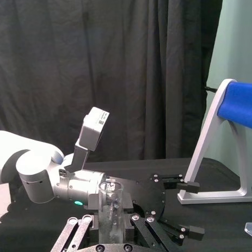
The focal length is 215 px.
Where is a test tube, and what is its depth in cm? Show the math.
Location: (110, 207)
Endpoints: (98, 212), (122, 212)
Size in pixels = 122 - 98 = 24 px
Physical size ~ 1.6 cm
Depth = focal length * physical size / size in pixels = 215 * 1.6 / 24 = 14.3 cm
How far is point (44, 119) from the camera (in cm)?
123.6
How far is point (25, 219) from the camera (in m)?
0.467
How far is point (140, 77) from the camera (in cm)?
103.8
